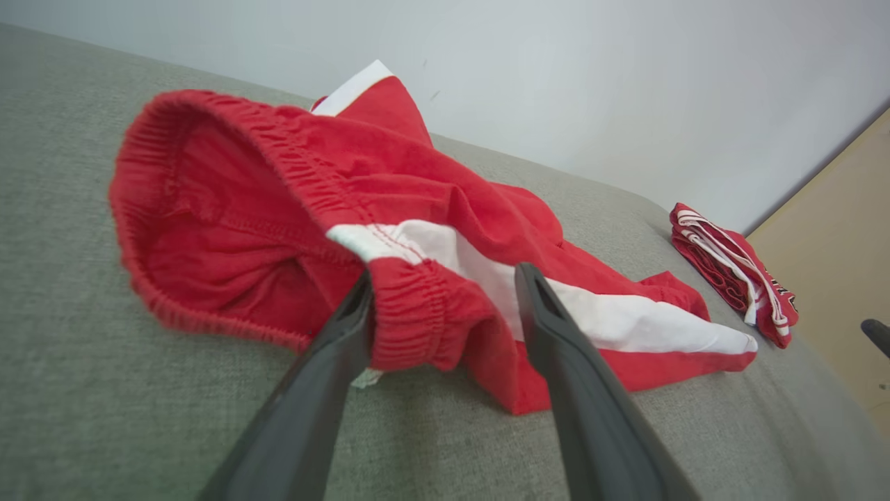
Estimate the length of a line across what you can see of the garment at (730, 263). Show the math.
True span ~ 16.3 cm
Edges: (675, 205), (789, 326)
Apparent span = sqrt((789 - 675)**2 + (326 - 205)**2) = 166 px
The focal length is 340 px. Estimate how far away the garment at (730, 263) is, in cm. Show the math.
Depth = focal length * true span / apparent span = 340 * 16.3 / 166 = 33.4 cm
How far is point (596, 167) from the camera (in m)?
0.69
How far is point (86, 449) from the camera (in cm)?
7.5
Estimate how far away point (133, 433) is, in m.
0.08
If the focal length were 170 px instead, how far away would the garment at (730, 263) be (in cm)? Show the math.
Depth = focal length * true span / apparent span = 170 * 16.3 / 166 = 16.7 cm
